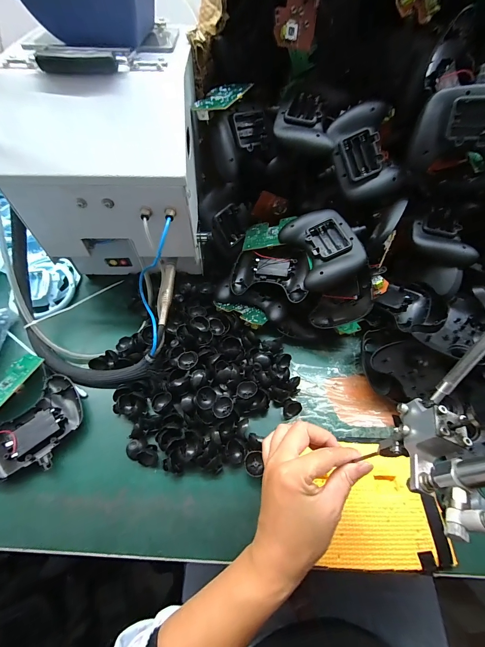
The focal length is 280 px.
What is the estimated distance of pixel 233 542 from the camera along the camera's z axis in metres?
0.31

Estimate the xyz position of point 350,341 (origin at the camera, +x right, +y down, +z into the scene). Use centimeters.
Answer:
(17.3, 2.9, 45.6)

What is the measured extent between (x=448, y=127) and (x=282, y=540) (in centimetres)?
47.2

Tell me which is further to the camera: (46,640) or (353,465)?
(46,640)

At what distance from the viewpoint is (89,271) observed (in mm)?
495

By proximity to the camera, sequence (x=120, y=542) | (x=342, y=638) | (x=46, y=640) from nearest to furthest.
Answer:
(x=120, y=542) < (x=342, y=638) < (x=46, y=640)

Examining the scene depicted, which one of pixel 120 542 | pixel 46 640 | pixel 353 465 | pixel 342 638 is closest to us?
pixel 353 465

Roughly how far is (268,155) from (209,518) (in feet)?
1.55

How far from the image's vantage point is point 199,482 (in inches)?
13.18

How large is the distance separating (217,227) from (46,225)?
0.23 meters

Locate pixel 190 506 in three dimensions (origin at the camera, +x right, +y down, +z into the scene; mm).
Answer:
(-59, 207, 321)

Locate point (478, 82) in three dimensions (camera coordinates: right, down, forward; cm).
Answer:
(27.5, -28.1, 33.1)

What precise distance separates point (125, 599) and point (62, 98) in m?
0.90

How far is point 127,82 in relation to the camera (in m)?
0.31

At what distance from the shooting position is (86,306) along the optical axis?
47.5 centimetres

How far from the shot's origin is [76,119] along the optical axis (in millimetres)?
311

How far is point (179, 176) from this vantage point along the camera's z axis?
0.32 meters

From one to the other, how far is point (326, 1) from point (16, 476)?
2.281 feet

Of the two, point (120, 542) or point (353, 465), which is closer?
point (353, 465)

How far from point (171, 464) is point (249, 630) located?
16.2cm

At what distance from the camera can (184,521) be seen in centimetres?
31.4

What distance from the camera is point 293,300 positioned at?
1.363 ft

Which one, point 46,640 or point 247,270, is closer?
point 247,270
